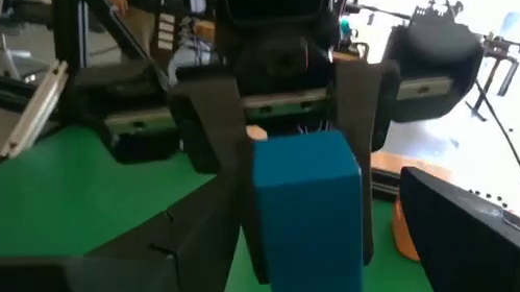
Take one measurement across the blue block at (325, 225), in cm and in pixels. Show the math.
Real size ≈ 2.9 cm
Opposite edges: (261, 229), (362, 223)
Size in the image = √((362 - 261)² + (229 - 223)²) = 101 px
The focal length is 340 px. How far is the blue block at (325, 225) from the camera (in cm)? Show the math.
Depth = focal length · real size / size in the image = 340 · 2.9 / 101 = 9.8 cm
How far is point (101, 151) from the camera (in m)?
0.50
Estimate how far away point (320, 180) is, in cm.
9.4
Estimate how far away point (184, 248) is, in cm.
6.2
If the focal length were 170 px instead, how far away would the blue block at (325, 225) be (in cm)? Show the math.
Depth = focal length · real size / size in the image = 170 · 2.9 / 101 = 4.9 cm
